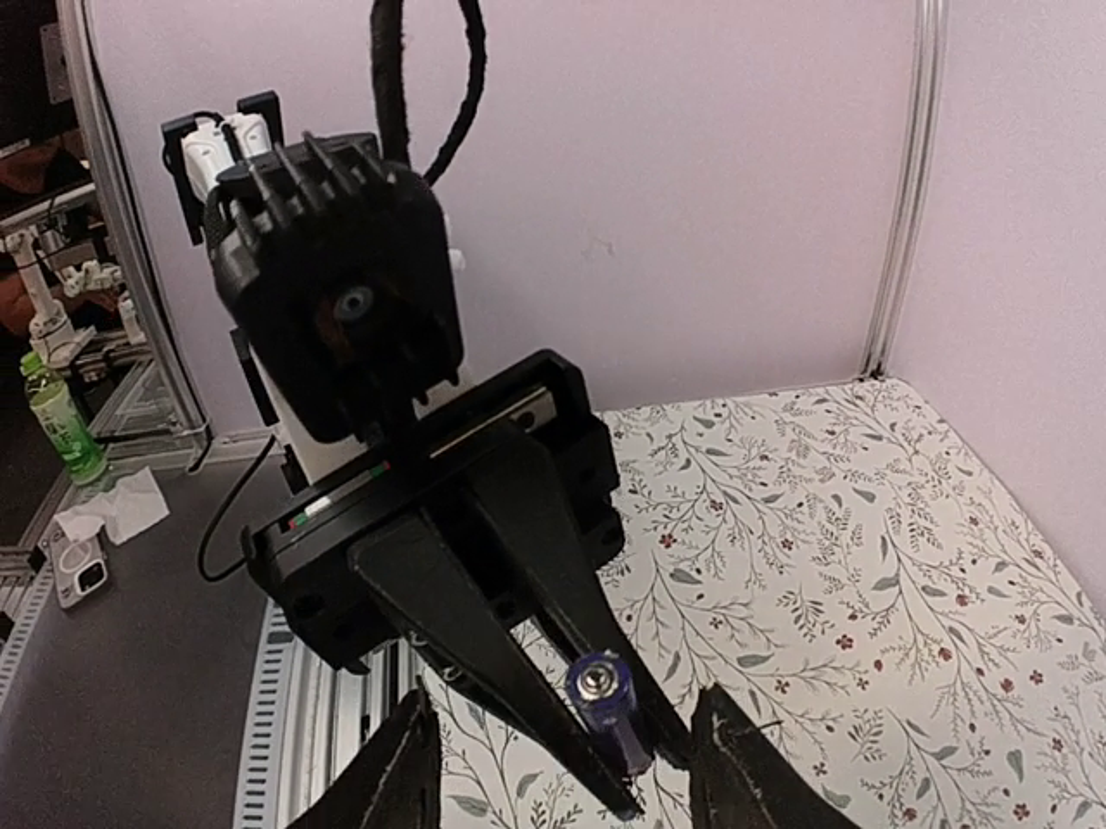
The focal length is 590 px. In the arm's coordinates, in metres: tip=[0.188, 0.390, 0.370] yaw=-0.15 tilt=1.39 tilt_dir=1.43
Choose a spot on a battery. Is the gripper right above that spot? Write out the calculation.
Battery: pixel (600, 683)
Where the gripper would land: (565, 735)
Gap right in the picture: about 0.006 m
Gap up in the picture: about -0.001 m
Picture right, in the arm's axes = (cos(yaw), sin(yaw)) = (cos(-0.15), sin(-0.15)) = (0.989, -0.149)
Picture up, in the arm's axes = (-sin(yaw), cos(yaw)) = (0.149, 0.989)
Move = gap right * picture right + gap up * picture up = 0.006 * (0.989, -0.149) + (-0.001) * (0.149, 0.989) = (0.006, -0.002) m
New position = tip + move = (0.188, 0.390) + (0.006, -0.002) = (0.194, 0.388) m
Distance to move = sqrt(0.006^2 + (-0.002)^2) = 0.006 m
Lined up (within 0.02 m)? 0.006 < 0.02, so yes
